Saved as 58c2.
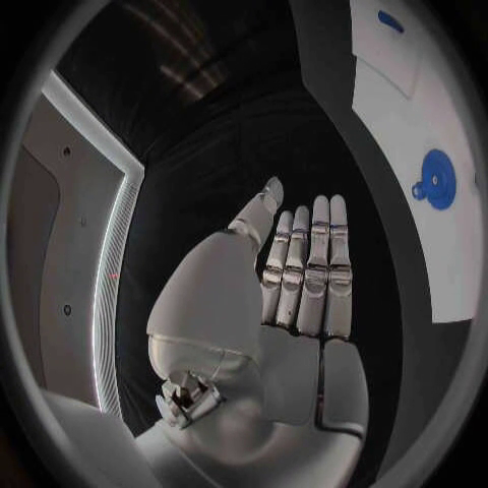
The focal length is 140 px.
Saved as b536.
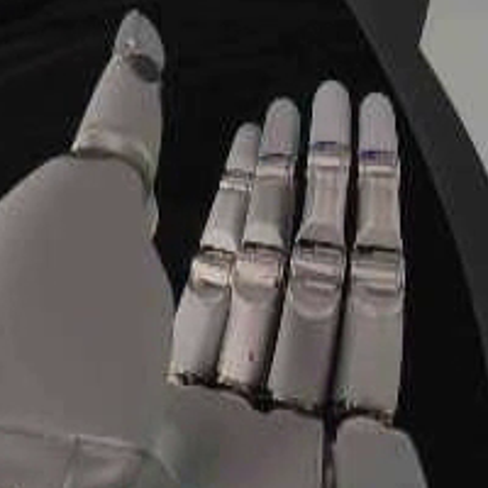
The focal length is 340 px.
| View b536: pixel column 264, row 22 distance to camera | 36.1 inches |
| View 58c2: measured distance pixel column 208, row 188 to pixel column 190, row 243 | 12.1 inches |
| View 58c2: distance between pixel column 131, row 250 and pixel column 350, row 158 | 70.4 inches |
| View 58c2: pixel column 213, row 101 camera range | 36.6 inches |
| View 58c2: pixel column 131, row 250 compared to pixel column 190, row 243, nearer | pixel column 190, row 243 |
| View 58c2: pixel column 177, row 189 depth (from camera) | 38.9 inches |
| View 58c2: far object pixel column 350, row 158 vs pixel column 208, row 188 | pixel column 208, row 188 |
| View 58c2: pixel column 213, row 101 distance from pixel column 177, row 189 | 27.1 inches |
